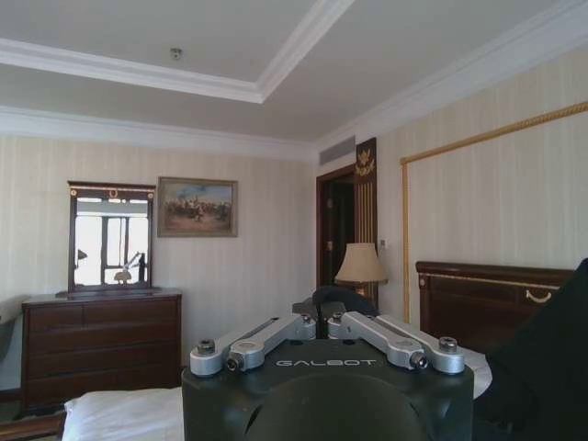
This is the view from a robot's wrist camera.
(1) Give me the depth of point [219, 175]. Report lengths in metres.
Solution: Roughly 3.79 metres
(2) Distance between point [452, 108] and point [356, 275] please
Report lengths in metres.
Solution: Roughly 1.36 metres
(3) So how far away from us is point [372, 173] in this picture (metres)?
Solution: Roughly 3.19 metres
(4) how far away is point [200, 164] from the camera in this shot
Report lengths in metres.
Solution: Roughly 3.72 metres
